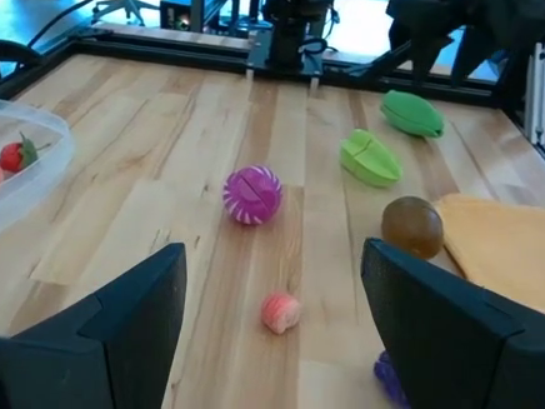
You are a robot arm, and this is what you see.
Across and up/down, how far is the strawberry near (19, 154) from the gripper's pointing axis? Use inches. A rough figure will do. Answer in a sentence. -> Shift 9 in left and 2 in down.
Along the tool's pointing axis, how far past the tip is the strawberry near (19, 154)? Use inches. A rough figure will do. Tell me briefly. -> Something like 11 in.
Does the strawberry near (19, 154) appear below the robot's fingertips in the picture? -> No.
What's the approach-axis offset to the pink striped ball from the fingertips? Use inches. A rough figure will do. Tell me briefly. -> Close to 10 in.
